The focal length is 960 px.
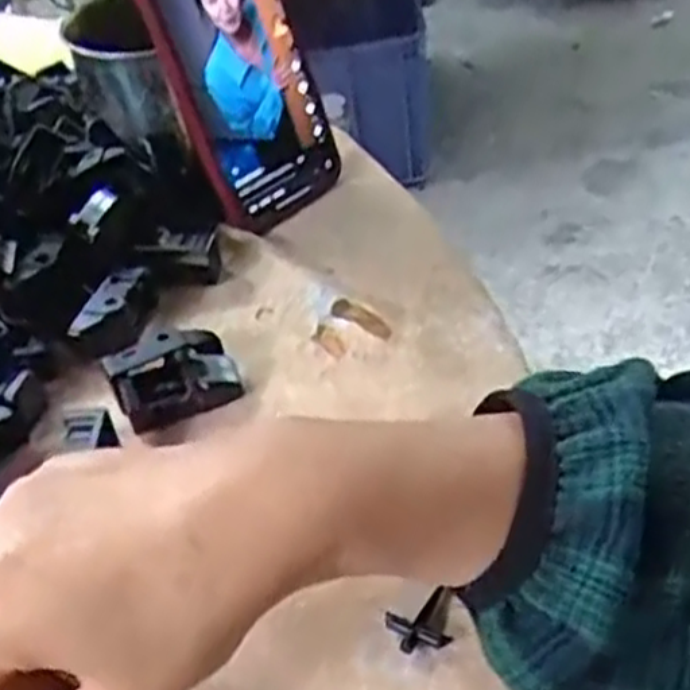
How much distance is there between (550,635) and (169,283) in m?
0.272

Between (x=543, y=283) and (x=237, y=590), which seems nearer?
(x=237, y=590)

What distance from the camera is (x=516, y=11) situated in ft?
8.153

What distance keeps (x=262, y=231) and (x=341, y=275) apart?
0.056m

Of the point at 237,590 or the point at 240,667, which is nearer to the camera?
the point at 237,590

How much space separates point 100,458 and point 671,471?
0.560 ft

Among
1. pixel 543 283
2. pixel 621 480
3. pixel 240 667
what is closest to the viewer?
pixel 621 480

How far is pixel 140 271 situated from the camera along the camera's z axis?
451mm

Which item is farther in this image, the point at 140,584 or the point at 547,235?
the point at 547,235

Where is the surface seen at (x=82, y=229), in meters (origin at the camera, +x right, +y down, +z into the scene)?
(-0.125, -0.055, 0.458)

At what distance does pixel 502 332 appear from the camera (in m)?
0.423

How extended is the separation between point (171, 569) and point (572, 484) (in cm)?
11.6

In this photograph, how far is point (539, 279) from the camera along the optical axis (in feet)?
5.719

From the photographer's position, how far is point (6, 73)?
0.634m

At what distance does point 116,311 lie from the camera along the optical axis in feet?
1.419

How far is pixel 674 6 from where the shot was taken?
2.470m

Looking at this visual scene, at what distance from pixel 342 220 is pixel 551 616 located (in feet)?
0.910

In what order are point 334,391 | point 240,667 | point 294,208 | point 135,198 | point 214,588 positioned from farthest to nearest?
point 294,208 > point 135,198 > point 334,391 > point 240,667 > point 214,588

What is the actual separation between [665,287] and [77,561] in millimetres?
1665

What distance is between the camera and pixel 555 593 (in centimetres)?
26.8

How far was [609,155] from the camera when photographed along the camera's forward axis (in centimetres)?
215.1

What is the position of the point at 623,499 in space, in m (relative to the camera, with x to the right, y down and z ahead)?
(0.078, 0.043, 0.265)

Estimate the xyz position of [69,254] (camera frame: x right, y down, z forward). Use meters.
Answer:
(-0.130, -0.043, 0.456)
